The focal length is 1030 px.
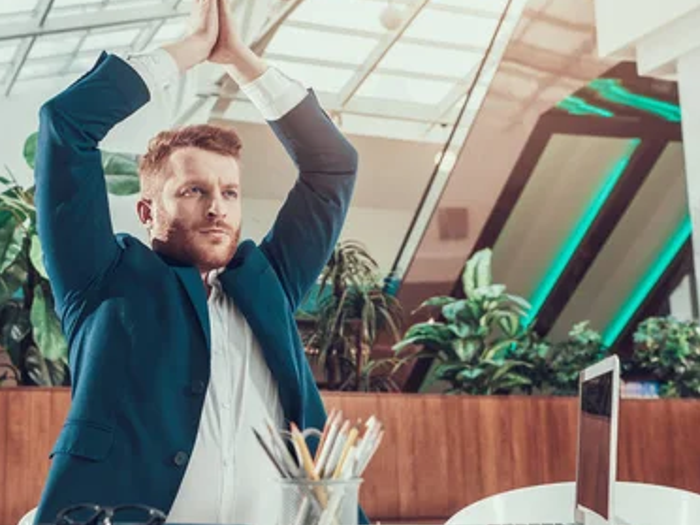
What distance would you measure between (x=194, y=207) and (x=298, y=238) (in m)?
0.26

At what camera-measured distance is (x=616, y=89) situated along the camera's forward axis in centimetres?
767

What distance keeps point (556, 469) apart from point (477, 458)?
1.09 feet

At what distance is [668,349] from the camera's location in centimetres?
506

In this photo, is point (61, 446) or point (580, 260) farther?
point (580, 260)

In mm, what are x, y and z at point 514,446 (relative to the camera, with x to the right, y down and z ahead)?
(626, 704, 4013)

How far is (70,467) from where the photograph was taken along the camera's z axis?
1318mm

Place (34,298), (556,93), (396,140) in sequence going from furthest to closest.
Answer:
(396,140) > (556,93) > (34,298)

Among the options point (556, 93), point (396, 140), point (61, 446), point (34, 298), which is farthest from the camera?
point (396, 140)

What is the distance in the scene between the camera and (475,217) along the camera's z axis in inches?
309

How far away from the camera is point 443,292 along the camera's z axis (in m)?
7.85

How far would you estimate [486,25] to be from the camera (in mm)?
13048

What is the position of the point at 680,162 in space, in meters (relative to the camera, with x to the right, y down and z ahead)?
(2.63, -0.80, 8.40)

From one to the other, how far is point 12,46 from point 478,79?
23.6 feet

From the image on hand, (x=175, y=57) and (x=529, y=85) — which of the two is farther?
(x=529, y=85)

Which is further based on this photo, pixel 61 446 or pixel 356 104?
pixel 356 104

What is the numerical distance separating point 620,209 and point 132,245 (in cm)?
739

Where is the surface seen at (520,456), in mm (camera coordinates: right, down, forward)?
(647, 739, 4010)

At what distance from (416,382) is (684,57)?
123 inches

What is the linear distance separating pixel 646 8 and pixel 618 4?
0.33 metres

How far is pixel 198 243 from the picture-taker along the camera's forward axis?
4.94 feet

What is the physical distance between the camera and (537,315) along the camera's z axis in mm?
8607

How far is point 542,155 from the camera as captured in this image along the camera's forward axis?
25.8 ft
